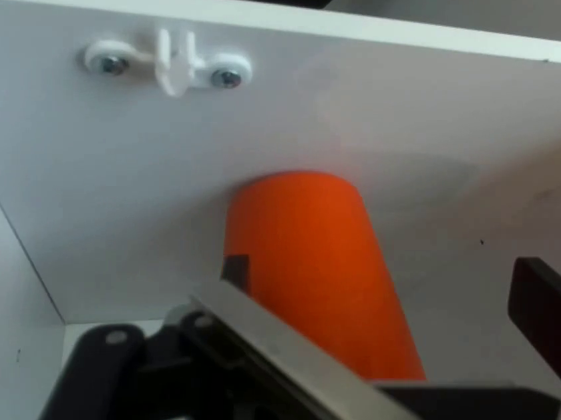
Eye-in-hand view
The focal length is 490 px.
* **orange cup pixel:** <321, 268>
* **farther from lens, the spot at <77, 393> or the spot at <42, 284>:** spot at <42, 284>
